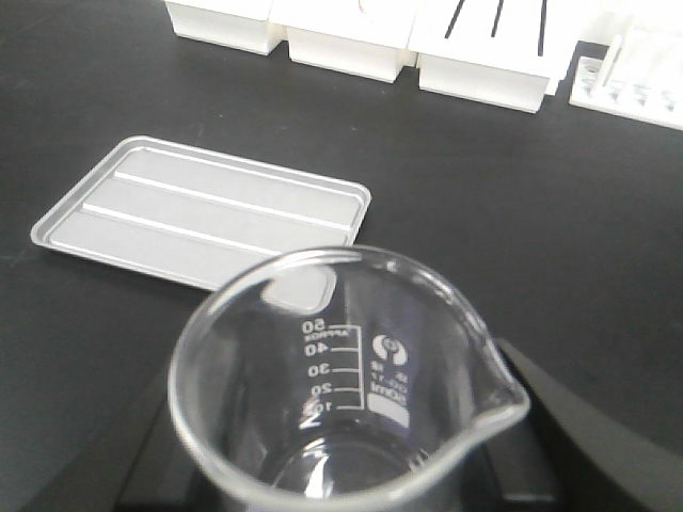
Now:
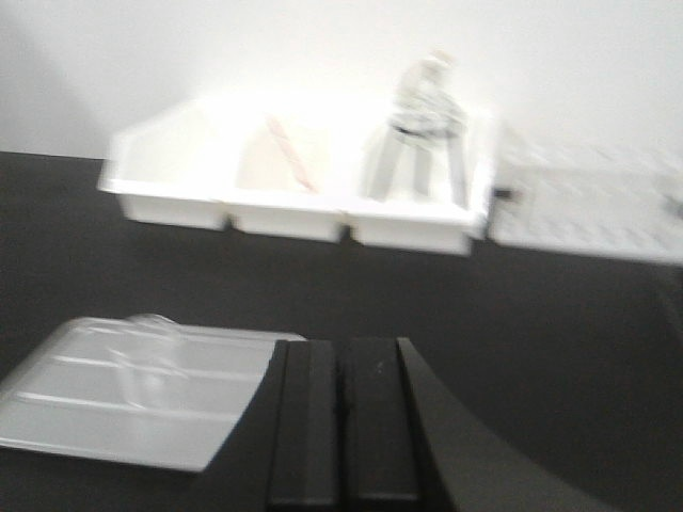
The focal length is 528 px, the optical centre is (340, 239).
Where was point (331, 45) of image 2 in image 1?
out of view
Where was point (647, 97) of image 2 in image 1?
out of view
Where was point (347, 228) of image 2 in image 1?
[407, 68]
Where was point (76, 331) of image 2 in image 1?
[135, 149]
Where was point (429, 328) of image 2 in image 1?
[486, 185]
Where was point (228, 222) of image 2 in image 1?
[279, 47]
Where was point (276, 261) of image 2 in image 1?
[331, 98]
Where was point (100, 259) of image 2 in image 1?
[148, 76]
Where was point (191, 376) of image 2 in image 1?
[246, 207]
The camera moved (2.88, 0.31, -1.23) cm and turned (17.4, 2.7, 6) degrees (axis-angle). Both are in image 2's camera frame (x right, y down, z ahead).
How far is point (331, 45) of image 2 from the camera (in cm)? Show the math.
In image 1: out of view, so can't triangulate
Depth by eye ≈ 74.8 cm
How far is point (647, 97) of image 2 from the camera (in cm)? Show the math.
In image 1: out of view, so can't triangulate
Depth by eye ≈ 67.4 cm
